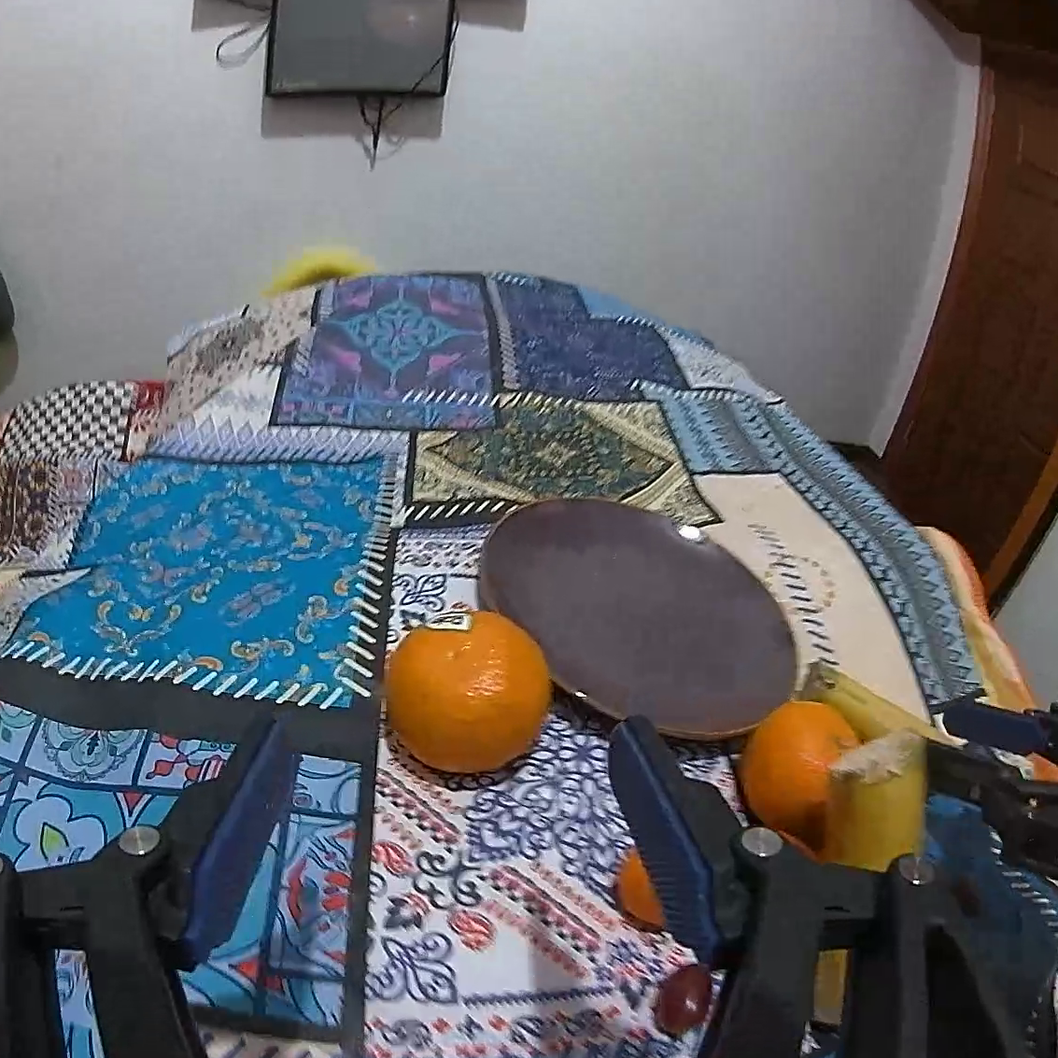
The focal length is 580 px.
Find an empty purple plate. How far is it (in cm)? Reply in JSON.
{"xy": [639, 621], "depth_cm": 31.4}
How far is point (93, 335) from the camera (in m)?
1.19
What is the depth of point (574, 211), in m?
1.23
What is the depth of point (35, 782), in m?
0.19
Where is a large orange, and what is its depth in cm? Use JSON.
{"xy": [468, 691], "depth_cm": 21.1}
